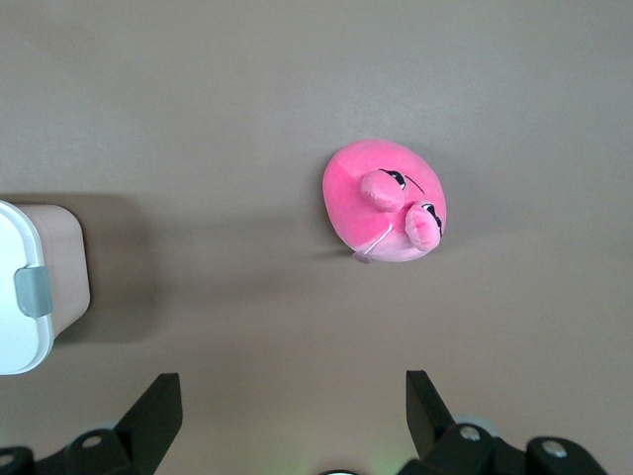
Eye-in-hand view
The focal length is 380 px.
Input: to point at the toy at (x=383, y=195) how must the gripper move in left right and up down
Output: 82 mm right, then 77 mm up
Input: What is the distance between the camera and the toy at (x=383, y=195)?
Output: about 408 mm
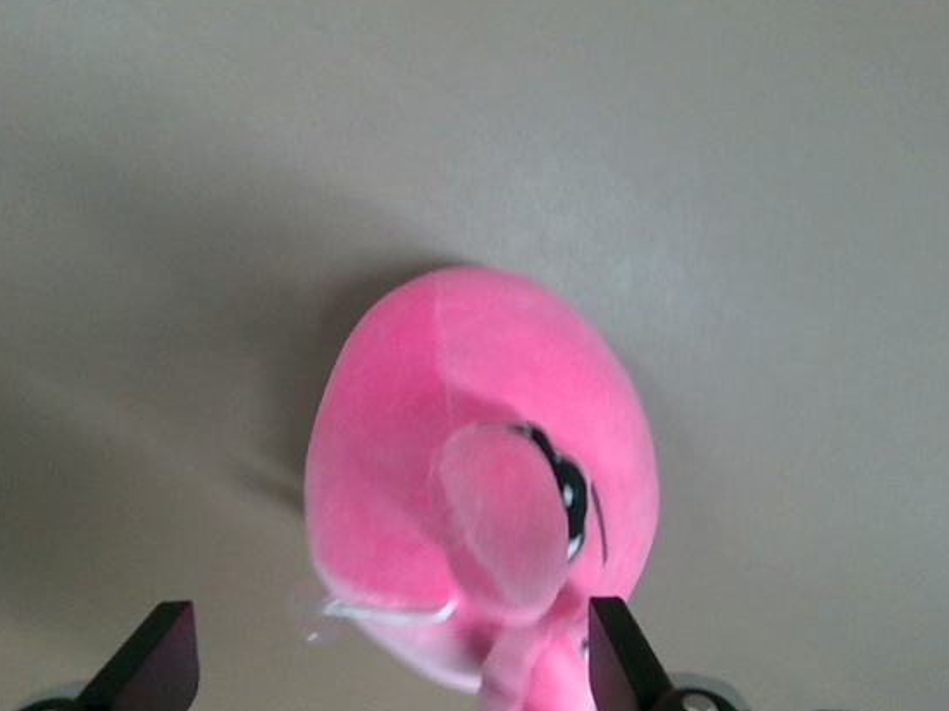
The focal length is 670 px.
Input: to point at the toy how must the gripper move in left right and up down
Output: 25 mm right, then 25 mm up
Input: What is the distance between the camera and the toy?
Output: about 187 mm
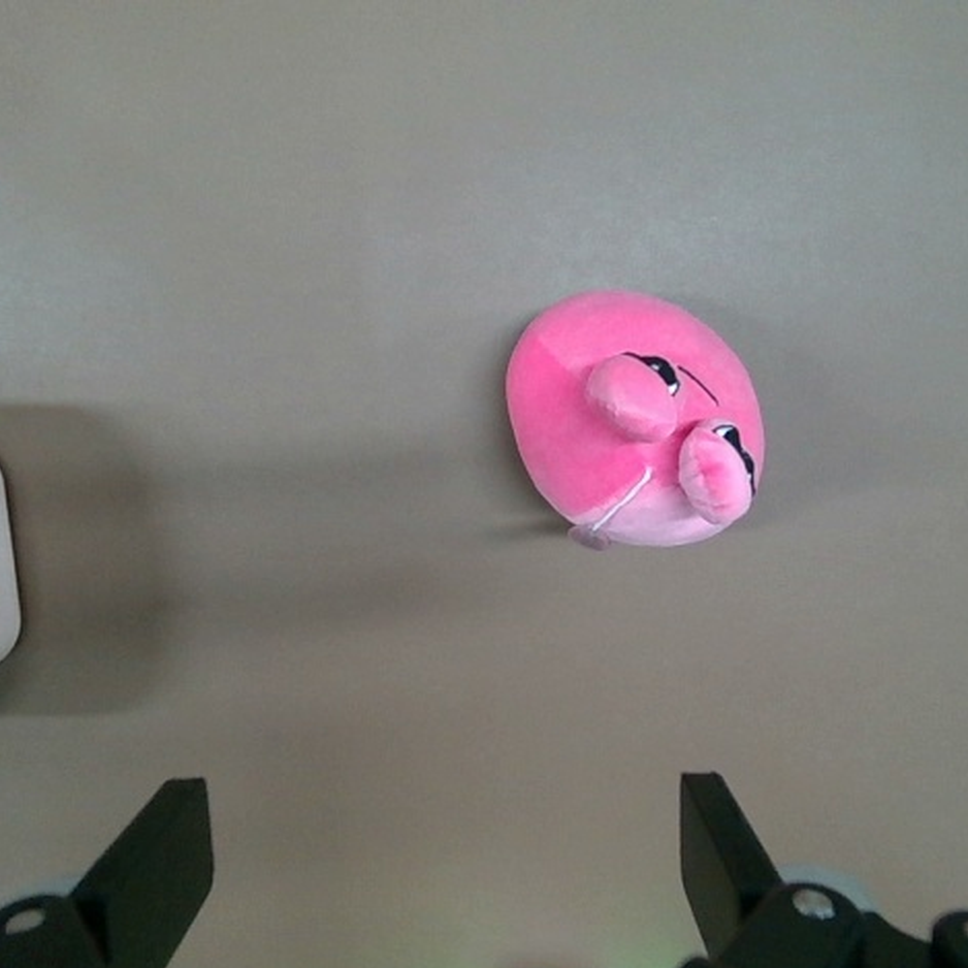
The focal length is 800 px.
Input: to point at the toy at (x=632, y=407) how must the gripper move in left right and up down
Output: 82 mm right, then 77 mm up
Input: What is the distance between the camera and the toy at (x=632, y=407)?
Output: about 408 mm
